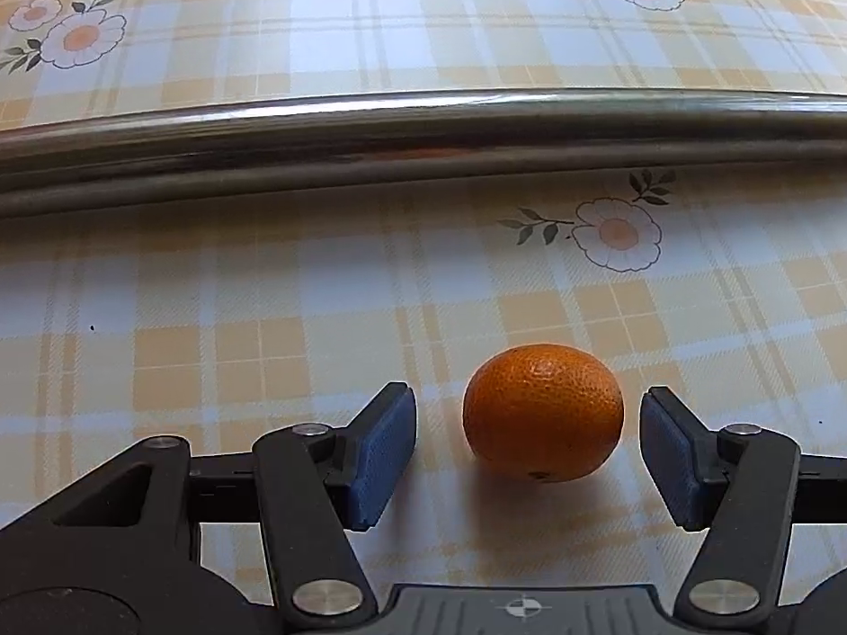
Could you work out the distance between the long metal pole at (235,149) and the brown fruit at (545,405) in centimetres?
Close to 11.3 centimetres.
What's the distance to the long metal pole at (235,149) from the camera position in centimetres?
I'd say 18.0 centimetres.
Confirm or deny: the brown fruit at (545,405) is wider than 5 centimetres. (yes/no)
no
